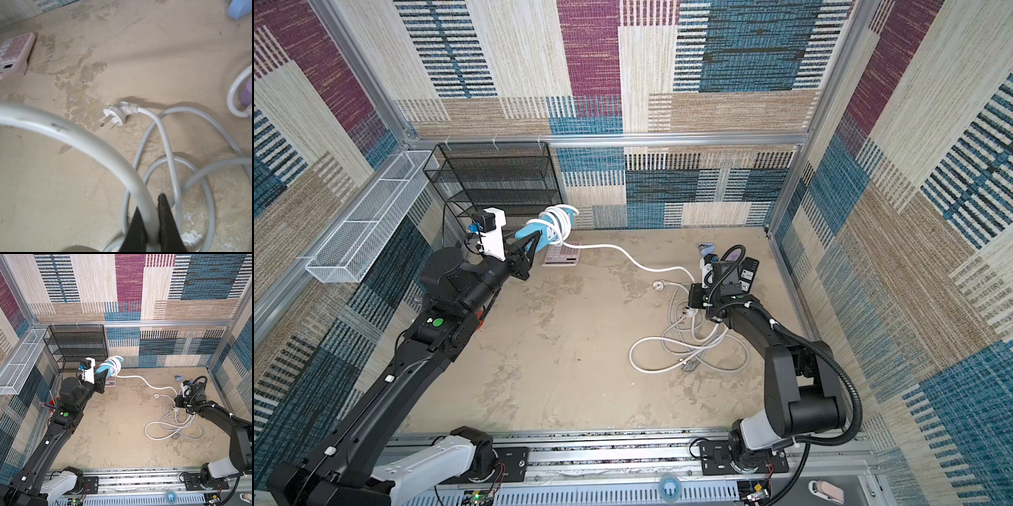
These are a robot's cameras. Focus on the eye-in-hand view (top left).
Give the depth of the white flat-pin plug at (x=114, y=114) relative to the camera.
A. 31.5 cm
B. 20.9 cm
B. 20.9 cm
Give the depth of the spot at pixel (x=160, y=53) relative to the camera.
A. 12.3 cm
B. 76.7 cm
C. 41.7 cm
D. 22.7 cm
D. 22.7 cm
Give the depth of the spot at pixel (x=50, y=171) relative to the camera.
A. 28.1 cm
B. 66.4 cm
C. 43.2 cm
A. 28.1 cm
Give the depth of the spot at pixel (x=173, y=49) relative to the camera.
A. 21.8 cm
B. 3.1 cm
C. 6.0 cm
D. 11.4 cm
A. 21.8 cm
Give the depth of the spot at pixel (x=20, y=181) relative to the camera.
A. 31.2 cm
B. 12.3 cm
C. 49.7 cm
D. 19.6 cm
A. 31.2 cm
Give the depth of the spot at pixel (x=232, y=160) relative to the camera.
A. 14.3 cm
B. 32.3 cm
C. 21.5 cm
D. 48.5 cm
A. 14.3 cm
